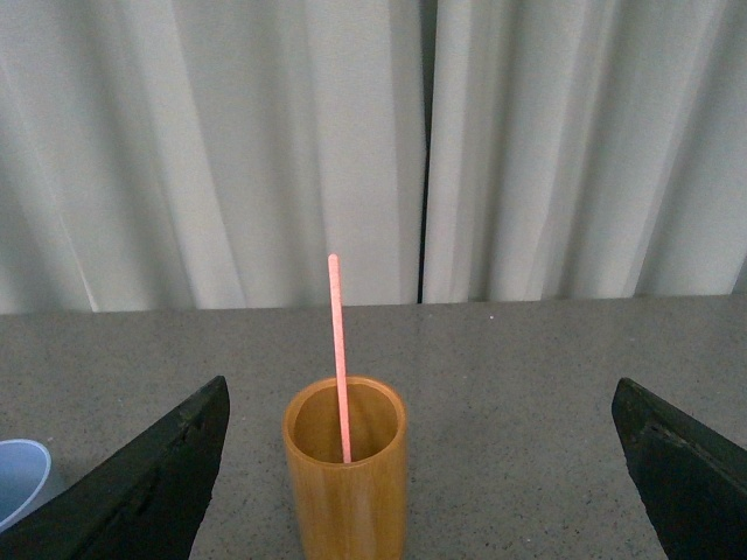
Input: The holder at pixel <347, 513> — how far ahead of the fingertips along the approach axis? Use inches.
Output: 3.9 inches.
Input: Is the chopstick at pixel <340, 351> still farther away than 5 inches along the line the tool tip is pointing? (Y/N)
Output: Y.
Input: lateral delta fingertips to the chopstick at pixel <340, 351>
Use inches.
Output: Left 1.3 inches.
Input: Left or right of the claw is the holder at pixel <347, 513>?
Output: Left.
Input: I'd like to know the vertical offset, gripper frame, from my fingers' line to the holder at pixel <347, 513>. Use inches.
Output: Down 7.6 inches.
